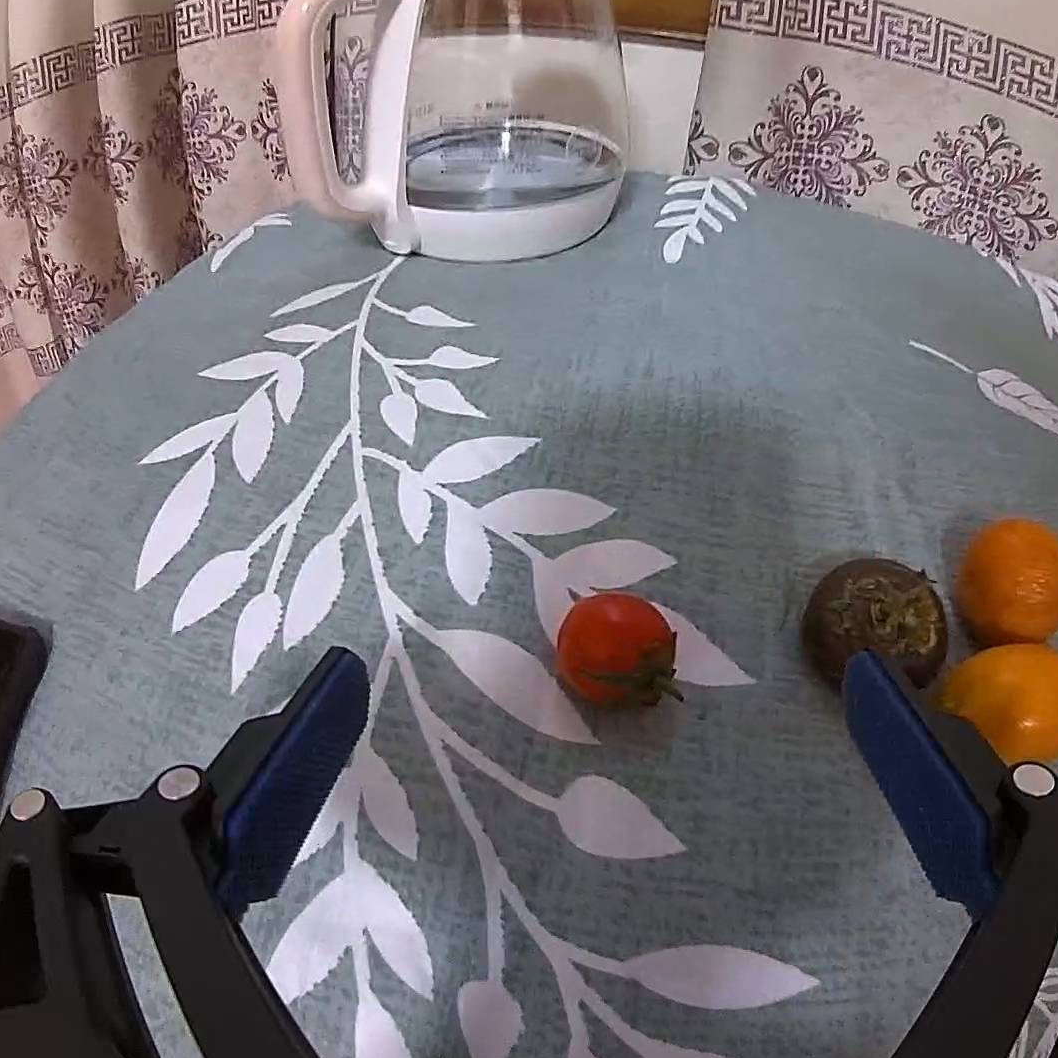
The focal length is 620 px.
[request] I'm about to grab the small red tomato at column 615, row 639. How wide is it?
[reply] 2.7 centimetres
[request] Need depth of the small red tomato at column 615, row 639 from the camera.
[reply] 13.3 centimetres
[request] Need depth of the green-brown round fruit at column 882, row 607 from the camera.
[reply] 14.3 centimetres
